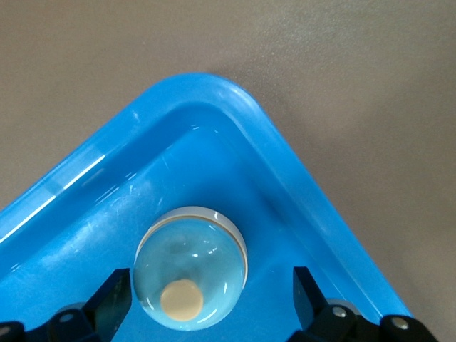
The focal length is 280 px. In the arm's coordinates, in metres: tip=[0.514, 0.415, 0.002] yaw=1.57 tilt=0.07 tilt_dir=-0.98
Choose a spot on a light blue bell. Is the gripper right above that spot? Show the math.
Light blue bell: at (191, 268)
Where the gripper would land: (211, 272)
Gap right in the picture: about -0.005 m
Gap up in the picture: about 0.020 m
Picture right, in the arm's axes = (cos(yaw), sin(yaw)) = (cos(1.57), sin(1.57)) = (0.001, 1.000)
Picture up, in the arm's axes = (-sin(yaw), cos(yaw)) = (-1.000, 0.001)
Move = gap right * picture right + gap up * picture up = -0.005 * (0.001, 1.000) + 0.020 * (-1.000, 0.001) = (-0.020, -0.005) m
Target = tip + move = (0.514, 0.415) + (-0.020, -0.005) = (0.494, 0.410) m
Distance to move = sqrt((-0.020)^2 + (-0.005)^2) = 0.021 m
Lined up (within 0.02 m)? 0.021 >= 0.02, so no
